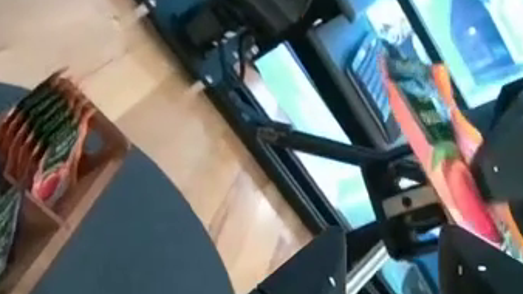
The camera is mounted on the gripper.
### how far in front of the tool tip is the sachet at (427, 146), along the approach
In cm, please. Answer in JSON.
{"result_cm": 6}

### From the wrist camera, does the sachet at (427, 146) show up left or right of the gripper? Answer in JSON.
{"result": "right"}

